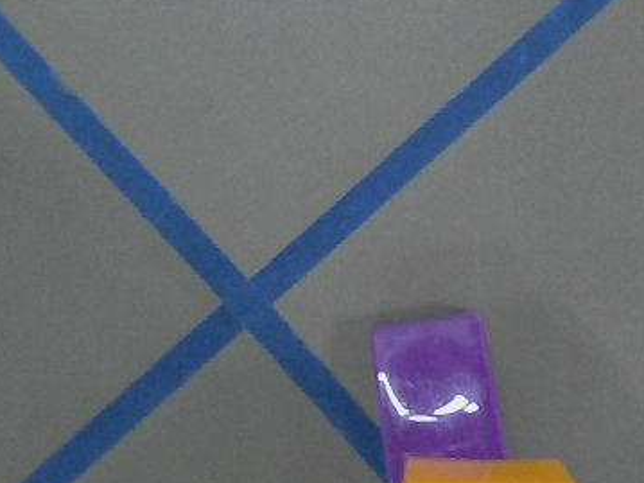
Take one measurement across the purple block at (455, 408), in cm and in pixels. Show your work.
True size ≈ 3.2 cm
Edge pixels: (381, 421), (498, 401)
Size in pixels = sqrt((498 - 381)^2 + (421 - 401)^2) = 119 px
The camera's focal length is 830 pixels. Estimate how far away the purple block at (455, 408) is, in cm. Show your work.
Distance from the camera = focal length * true size / size in pixels = 830 * 3.2 / 119 = 22.3 cm
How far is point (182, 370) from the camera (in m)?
0.243
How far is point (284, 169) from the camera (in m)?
0.244
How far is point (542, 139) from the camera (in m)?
0.244
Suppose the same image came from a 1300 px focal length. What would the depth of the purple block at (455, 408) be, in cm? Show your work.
Distance from the camera = focal length * true size / size in pixels = 1300 * 3.2 / 119 = 35.0 cm
